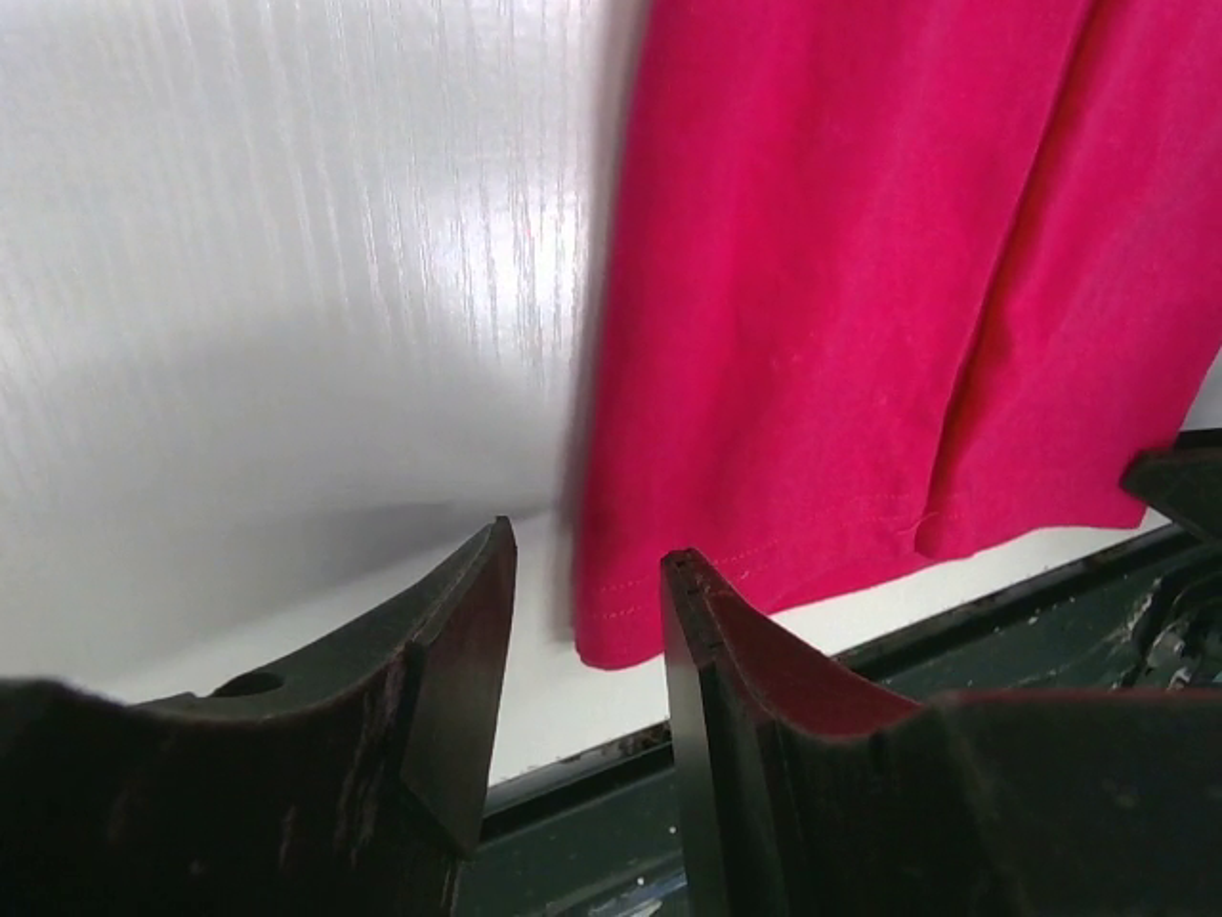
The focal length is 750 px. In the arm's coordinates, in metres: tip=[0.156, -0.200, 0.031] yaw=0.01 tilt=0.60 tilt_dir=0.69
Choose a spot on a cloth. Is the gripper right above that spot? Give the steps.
Cloth: at (913, 276)
Going straight down, the gripper lands at: (546, 515)
Offset right in the picture ≈ 0.093 m
Offset up in the picture ≈ 0.043 m
Picture right, in the arm's axes = (cos(yaw), sin(yaw)) = (cos(0.01), sin(0.01)) = (1.000, 0.010)
Picture up, in the arm's axes = (-sin(yaw), cos(yaw)) = (-0.010, 1.000)
Move = offset right * picture right + offset up * picture up = 0.093 * (1.000, 0.010) + 0.043 * (-0.010, 1.000) = (0.093, 0.044) m
Goal = tip + move = (0.156, -0.200) + (0.093, 0.044) = (0.249, -0.156) m
Length of the move = sqrt(0.093^2 + 0.044^2) = 0.103 m
Lined up (within 0.02 m)? 0.103 >= 0.02, so no
